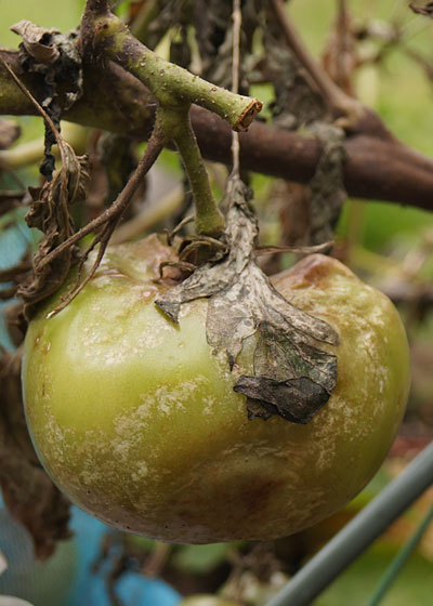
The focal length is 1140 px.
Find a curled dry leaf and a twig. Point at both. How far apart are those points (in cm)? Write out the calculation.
Curled dry leaf: pixel (260, 318), depth ≈ 24.6 cm
Twig: pixel (165, 73), depth ≈ 23.9 cm
Offset in the image plane ≈ 5.5 cm
Depth offset = 24.6 - 23.9 = 0.7 cm
Distance = √(offset in the image plane² + depth offset²) = √(5.5² + 0.7²) = 5.5 cm
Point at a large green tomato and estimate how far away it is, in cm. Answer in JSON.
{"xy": [188, 409], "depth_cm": 23.9}
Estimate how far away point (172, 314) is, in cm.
24.5
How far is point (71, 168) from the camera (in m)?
0.253
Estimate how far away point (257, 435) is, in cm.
24.3
